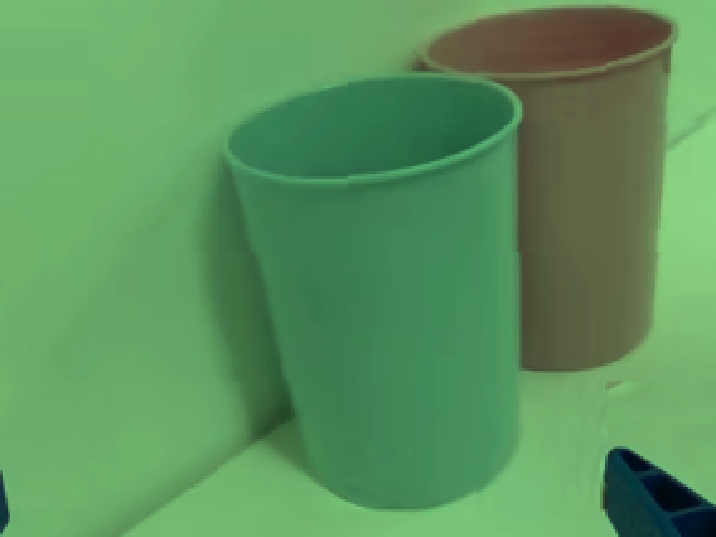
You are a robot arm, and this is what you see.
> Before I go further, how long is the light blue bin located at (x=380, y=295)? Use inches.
10.6
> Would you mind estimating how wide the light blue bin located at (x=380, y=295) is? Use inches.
5.8
